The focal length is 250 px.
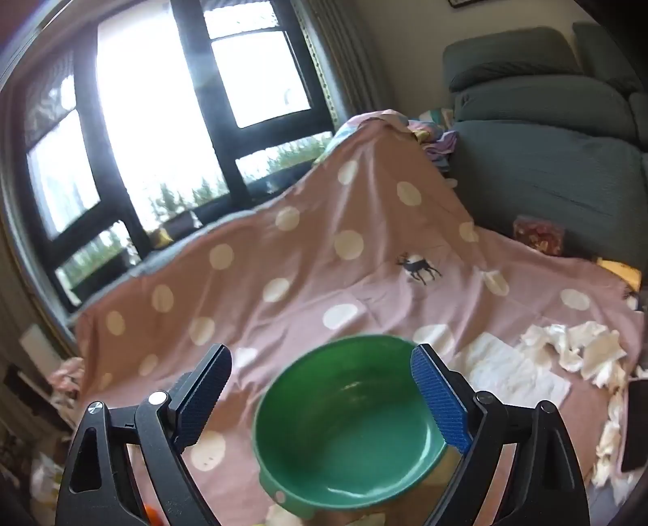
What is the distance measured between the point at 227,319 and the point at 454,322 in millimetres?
468

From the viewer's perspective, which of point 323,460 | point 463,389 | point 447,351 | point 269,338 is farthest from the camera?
point 269,338

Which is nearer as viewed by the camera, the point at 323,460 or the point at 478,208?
the point at 323,460

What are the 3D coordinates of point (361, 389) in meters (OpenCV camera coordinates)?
(0.051, 0.148, 0.305)

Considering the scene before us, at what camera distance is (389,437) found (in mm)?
241

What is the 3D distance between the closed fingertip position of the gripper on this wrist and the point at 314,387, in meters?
0.21

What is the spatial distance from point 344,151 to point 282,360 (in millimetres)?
525

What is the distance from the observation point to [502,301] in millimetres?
358

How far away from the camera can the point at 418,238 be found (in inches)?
20.68

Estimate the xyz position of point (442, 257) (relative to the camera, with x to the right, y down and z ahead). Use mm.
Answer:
(256, -42, 492)

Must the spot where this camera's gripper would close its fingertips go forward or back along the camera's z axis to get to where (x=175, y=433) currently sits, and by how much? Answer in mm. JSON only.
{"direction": "back", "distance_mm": 75}

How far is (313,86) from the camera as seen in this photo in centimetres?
109.3

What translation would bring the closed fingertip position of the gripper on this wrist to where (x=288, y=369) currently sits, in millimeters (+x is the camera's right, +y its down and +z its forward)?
(-43, 76, 159)

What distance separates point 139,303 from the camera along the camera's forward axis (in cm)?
54.4

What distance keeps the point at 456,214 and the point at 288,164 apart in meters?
1.05

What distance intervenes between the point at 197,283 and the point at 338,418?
18.91 inches

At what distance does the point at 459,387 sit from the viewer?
7.3cm

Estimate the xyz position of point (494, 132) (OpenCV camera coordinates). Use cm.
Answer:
(47.5, -40.2, 48.5)

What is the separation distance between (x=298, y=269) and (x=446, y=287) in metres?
0.33

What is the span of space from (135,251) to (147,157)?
0.50m

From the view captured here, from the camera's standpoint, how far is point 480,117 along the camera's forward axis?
54.9 centimetres

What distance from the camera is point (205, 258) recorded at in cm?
59.9

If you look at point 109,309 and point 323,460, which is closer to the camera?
point 323,460

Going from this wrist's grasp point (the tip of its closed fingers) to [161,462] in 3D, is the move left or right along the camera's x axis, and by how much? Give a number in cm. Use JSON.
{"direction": "left", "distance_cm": 4.0}

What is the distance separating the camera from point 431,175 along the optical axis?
0.54 metres

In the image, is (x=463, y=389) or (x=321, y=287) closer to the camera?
(x=463, y=389)

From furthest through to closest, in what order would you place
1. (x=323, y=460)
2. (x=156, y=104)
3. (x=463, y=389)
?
1. (x=156, y=104)
2. (x=323, y=460)
3. (x=463, y=389)
